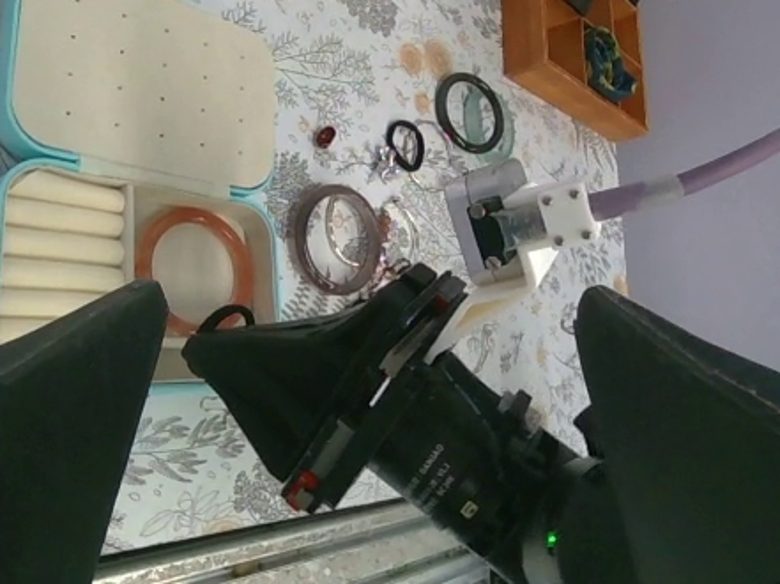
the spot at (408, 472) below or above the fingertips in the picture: Below.
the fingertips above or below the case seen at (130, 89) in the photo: Below.
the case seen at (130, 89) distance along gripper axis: 20.3cm.
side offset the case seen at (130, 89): Left: 12.7cm.
